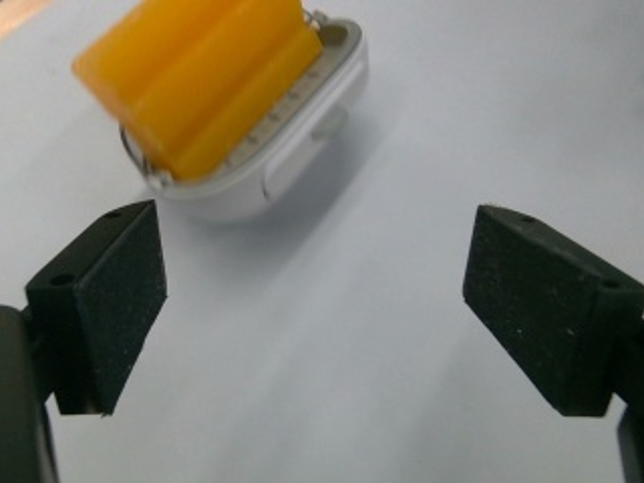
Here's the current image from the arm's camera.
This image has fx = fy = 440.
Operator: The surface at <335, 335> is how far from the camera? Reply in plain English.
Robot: Around 21.2cm.
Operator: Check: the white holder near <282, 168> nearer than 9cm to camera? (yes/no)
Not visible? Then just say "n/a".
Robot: no
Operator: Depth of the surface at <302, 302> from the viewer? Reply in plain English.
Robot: Depth: 21.8cm.
